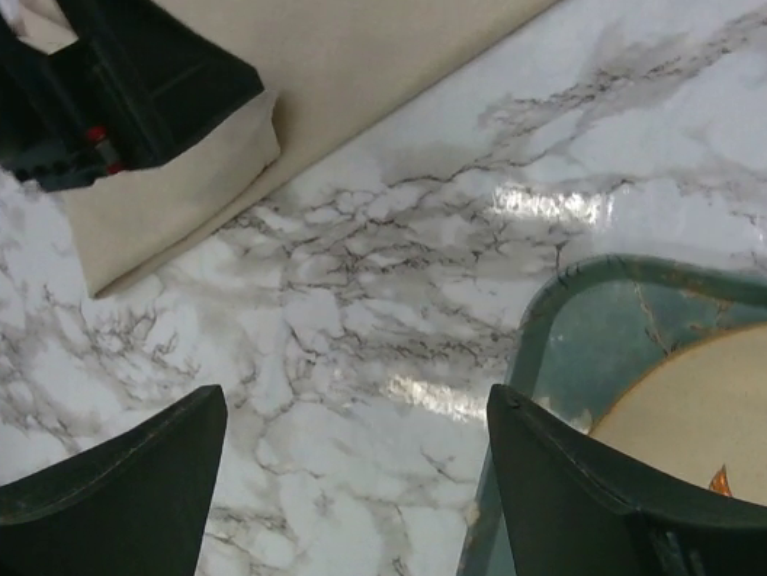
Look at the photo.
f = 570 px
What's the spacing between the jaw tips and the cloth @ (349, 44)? It's 24.2 cm.
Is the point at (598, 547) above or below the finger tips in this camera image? The point at (598, 547) appears below the finger tips in the camera image.
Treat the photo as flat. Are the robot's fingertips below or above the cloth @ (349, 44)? In the photo, the robot's fingertips are below the cloth @ (349, 44).
